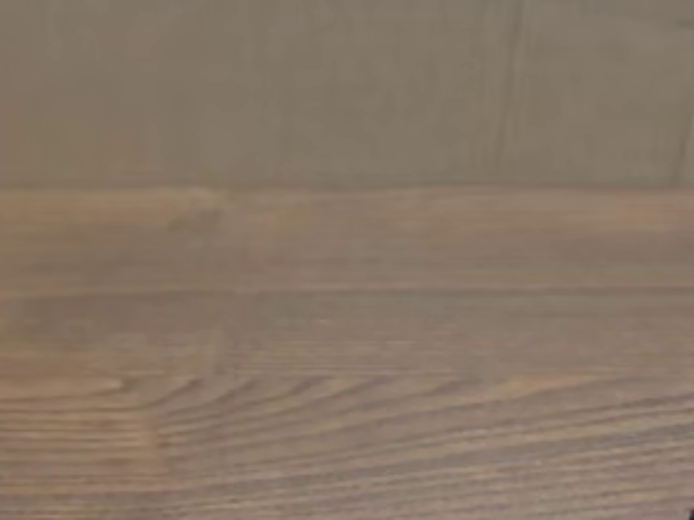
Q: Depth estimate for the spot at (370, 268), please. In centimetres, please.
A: 50.5 cm
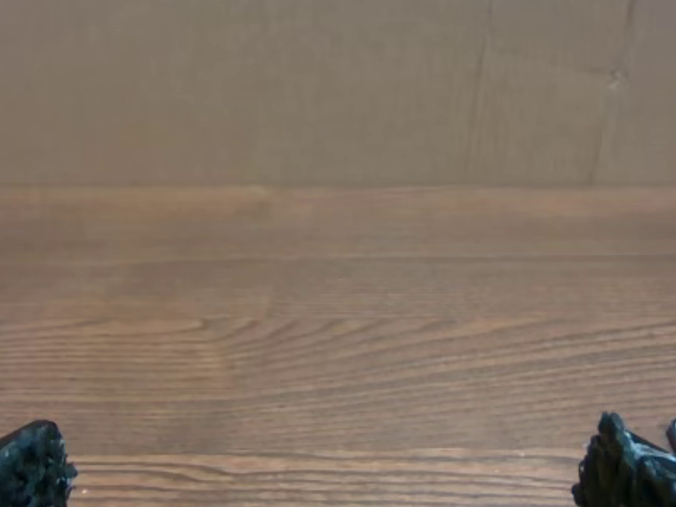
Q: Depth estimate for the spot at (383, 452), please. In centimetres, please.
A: 29.8 cm
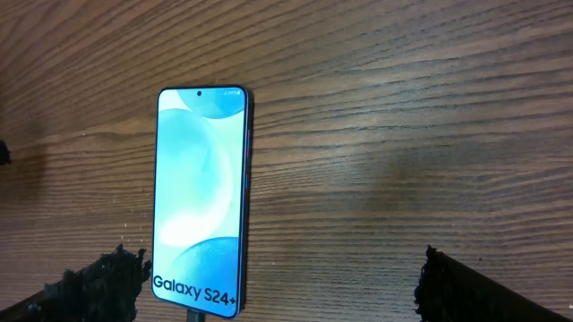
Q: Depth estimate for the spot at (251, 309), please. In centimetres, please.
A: 20.0 cm
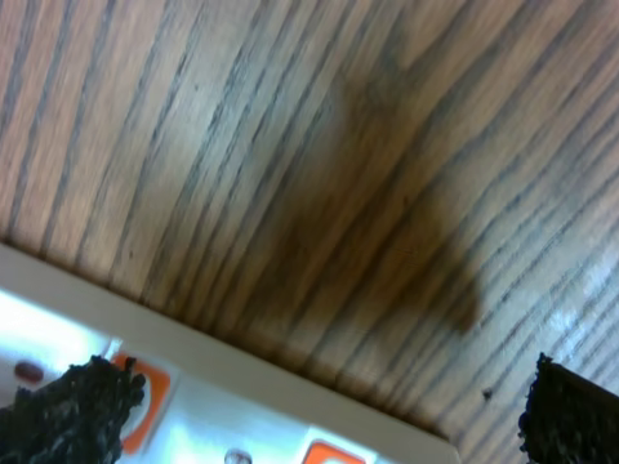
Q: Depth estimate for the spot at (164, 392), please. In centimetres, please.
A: 10.3 cm
